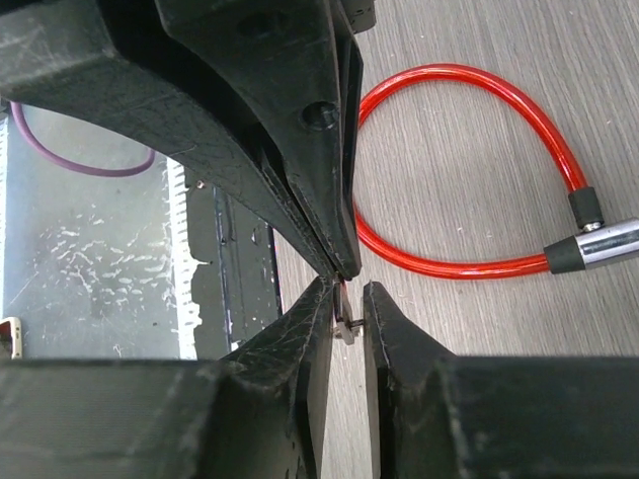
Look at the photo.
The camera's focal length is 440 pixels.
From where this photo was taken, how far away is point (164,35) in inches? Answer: 3.1
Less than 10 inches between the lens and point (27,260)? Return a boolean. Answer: false
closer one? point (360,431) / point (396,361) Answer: point (396,361)
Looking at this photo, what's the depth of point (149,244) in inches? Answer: 20.1
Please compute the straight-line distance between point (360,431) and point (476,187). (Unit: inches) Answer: 8.6
